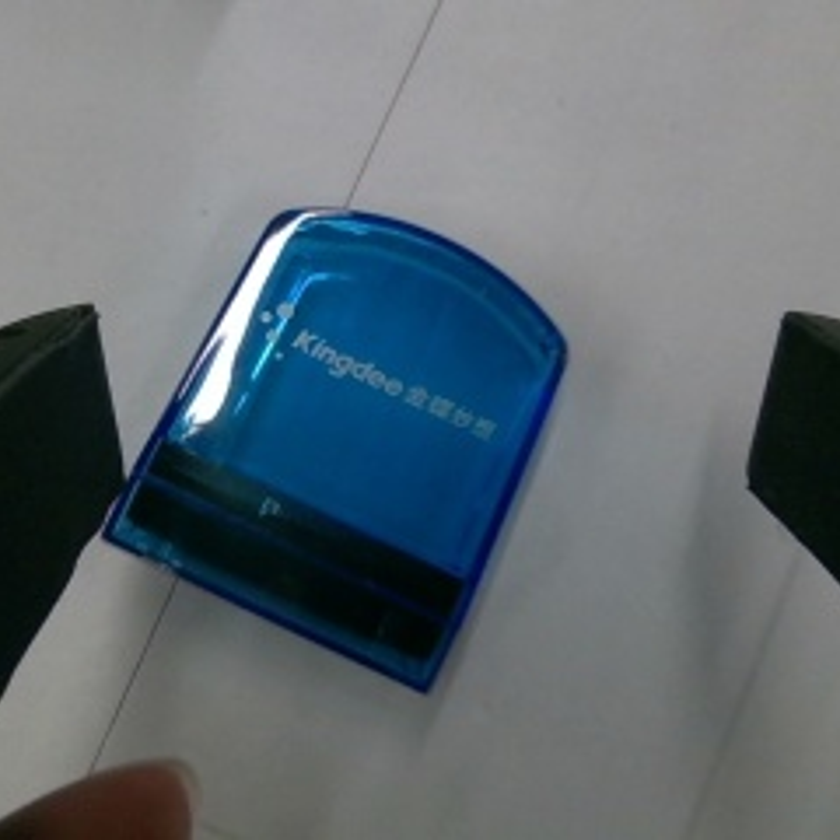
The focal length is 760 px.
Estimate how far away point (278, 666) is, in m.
0.12
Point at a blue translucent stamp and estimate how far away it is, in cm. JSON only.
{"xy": [330, 467], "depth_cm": 10.7}
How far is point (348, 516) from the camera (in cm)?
10.6
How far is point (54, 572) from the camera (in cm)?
8.2
